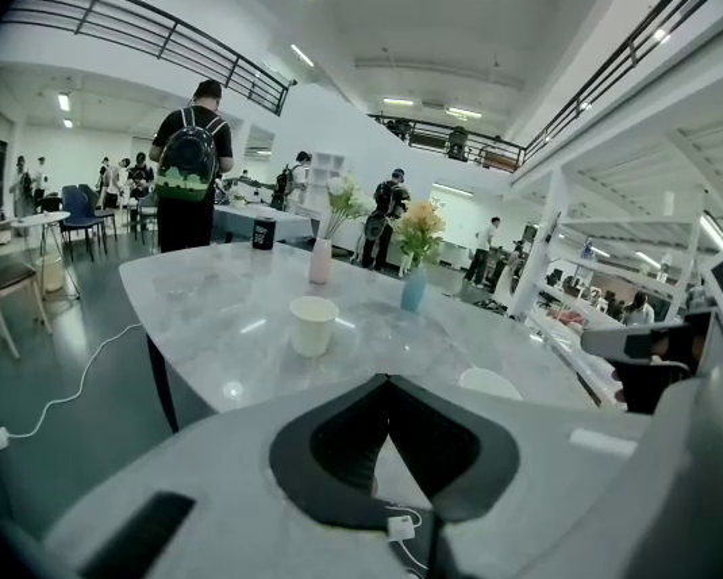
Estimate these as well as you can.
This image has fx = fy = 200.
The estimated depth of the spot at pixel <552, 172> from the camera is 202 centimeters.
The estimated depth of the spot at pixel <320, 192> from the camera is 379 centimeters.
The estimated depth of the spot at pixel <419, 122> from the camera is 428 centimeters.
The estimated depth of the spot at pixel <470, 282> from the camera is 432 centimeters.
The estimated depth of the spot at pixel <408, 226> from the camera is 50 centimeters.
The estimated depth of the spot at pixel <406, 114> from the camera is 451 centimeters.
